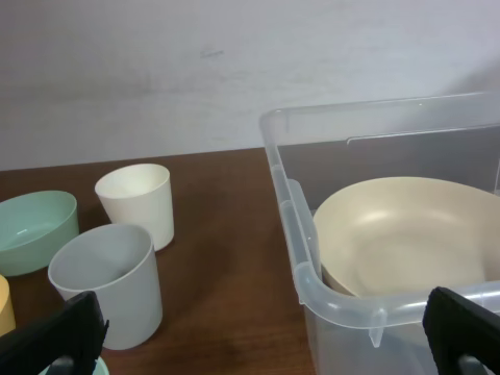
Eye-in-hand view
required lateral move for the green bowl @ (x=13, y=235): left
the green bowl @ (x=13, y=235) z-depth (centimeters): 41.1
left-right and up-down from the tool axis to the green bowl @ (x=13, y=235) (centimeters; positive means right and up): -31.4, -16.1
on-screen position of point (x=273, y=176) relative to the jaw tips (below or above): above
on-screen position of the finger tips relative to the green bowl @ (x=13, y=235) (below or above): below
